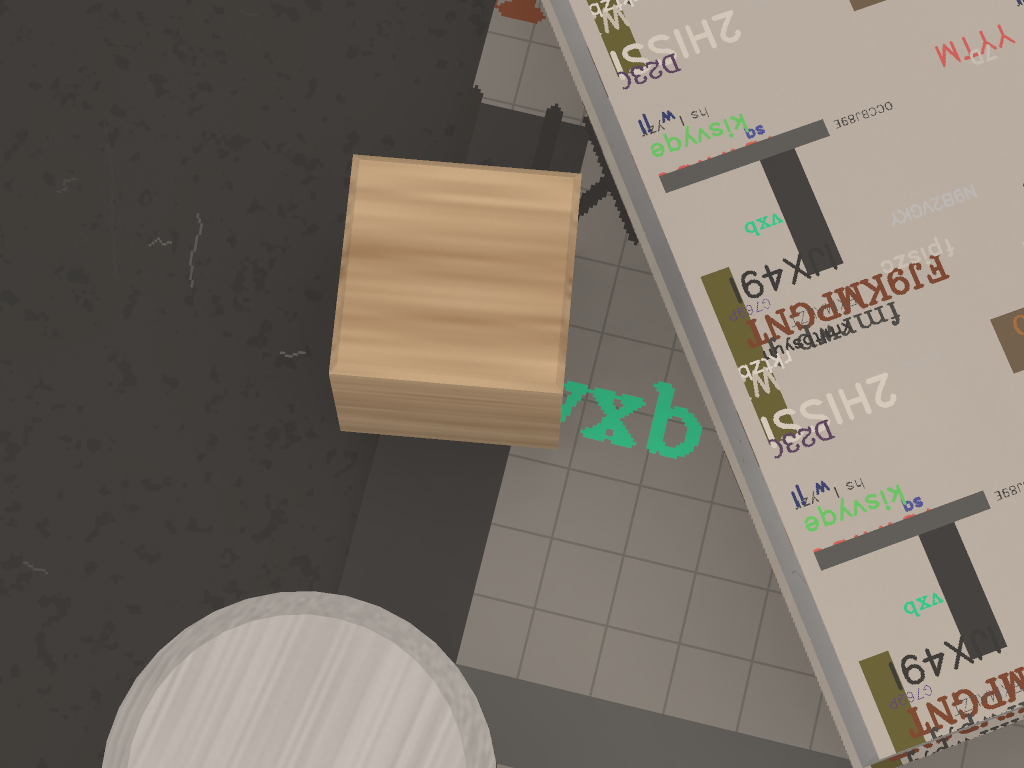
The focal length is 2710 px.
> Depth of the block seen at (x=454, y=301) from the viewer?
(A) 0.943 meters
(B) 1.874 meters
(C) 0.474 meters
C
> At what distance from the camera does the point at (x=832, y=142) appear?
(A) 0.496 meters
(B) 0.891 meters
(C) 0.276 meters
(D) 1.599 meters
A
> Let me know the depth of the point at (x=922, y=746).
(A) 0.913 meters
(B) 0.493 meters
B
> Does the point at (x=391, y=714) or the point at (x=842, y=639) sit farther from the camera?
(A) the point at (x=842, y=639)
(B) the point at (x=391, y=714)
A
> What distance separates the point at (x=428, y=369) from the camera?
(A) 0.786 meters
(B) 0.471 meters
B
> What is the distance between the camera and the point at (x=348, y=593)?
(A) 0.501 meters
(B) 0.135 meters
(C) 0.324 meters
(D) 0.209 meters
A
> What is the distance between the camera and the point at (x=474, y=686)?
(A) 0.497 meters
(B) 0.265 meters
A
